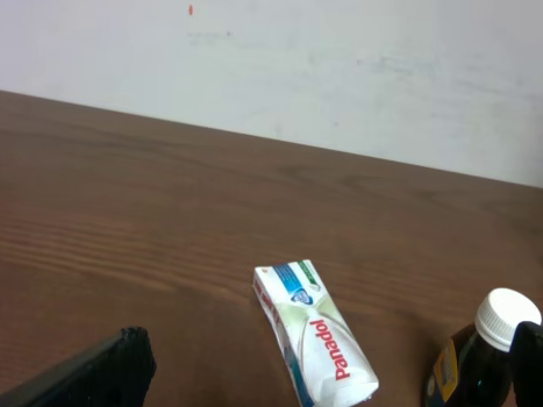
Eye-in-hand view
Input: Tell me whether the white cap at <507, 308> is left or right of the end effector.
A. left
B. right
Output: B
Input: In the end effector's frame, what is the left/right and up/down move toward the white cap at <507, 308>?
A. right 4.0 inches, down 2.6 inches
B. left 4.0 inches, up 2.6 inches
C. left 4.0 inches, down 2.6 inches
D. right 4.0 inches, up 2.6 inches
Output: A
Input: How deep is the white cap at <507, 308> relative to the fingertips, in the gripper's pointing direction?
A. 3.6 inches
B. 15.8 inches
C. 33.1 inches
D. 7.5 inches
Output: A
